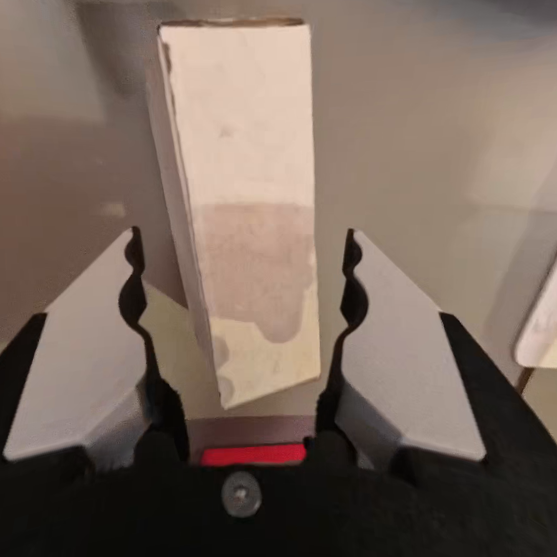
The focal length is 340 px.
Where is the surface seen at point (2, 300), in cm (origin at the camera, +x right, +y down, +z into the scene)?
(-17.5, 1.3, 19.6)

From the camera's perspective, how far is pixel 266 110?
117 millimetres

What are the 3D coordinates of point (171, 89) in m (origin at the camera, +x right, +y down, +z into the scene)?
(-0.035, -0.062, 0.104)

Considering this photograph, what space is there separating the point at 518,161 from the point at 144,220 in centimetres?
32.4

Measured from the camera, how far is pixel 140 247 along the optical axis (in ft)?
0.390

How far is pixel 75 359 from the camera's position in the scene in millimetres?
72

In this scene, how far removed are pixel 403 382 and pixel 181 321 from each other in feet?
0.660

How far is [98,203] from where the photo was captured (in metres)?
0.198

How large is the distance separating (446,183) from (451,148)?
2.8cm

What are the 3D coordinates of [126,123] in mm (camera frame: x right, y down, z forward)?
(-92, -93, 189)

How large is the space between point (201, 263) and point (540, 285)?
404 mm

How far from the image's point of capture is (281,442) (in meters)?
0.333

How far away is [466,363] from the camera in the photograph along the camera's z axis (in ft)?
0.261

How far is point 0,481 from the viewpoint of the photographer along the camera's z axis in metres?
0.052

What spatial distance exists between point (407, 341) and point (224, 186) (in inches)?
3.13

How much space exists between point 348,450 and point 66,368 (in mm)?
61

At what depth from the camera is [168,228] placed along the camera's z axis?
0.723 ft

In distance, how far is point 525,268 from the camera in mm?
372
